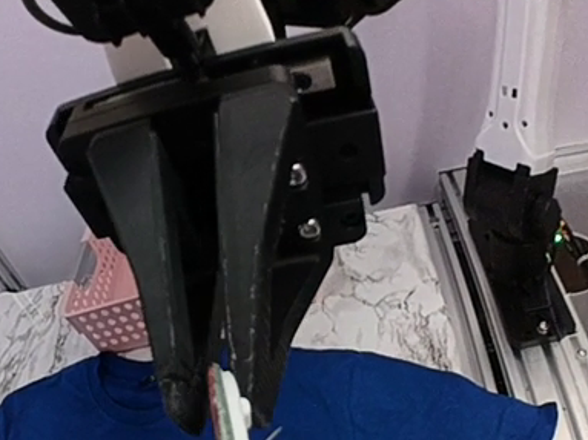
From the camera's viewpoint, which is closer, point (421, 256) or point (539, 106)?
point (539, 106)

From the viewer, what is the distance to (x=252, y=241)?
4.44 inches

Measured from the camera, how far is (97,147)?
0.435 feet

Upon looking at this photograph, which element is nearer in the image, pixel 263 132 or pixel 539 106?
pixel 263 132

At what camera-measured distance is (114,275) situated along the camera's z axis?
686 millimetres

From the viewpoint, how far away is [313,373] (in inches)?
18.71

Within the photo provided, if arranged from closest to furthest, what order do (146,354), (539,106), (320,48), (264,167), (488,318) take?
1. (264,167)
2. (320,48)
3. (539,106)
4. (488,318)
5. (146,354)

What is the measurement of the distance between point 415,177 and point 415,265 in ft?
0.64

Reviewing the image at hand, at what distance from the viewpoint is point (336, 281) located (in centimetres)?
58.2

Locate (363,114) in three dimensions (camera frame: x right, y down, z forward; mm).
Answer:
(21, -31, 153)

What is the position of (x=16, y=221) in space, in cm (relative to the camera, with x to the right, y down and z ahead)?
(-45.2, -0.4, 77.3)

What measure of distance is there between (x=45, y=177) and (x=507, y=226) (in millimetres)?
632

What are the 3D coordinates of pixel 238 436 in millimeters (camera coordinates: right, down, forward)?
(-9, 35, 80)

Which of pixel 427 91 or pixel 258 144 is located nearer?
pixel 258 144

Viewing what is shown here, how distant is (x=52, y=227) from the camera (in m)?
0.78

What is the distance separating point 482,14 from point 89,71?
0.50 metres

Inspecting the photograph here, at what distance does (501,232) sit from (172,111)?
405 mm

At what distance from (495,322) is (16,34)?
2.196 ft

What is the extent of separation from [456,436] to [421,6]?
0.47 m

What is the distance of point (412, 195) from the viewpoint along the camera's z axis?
74.1cm

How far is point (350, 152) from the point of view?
16.2 centimetres

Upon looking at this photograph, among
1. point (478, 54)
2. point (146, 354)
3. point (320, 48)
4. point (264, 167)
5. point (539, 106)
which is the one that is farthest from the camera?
point (478, 54)

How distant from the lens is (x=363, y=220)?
17.3 centimetres
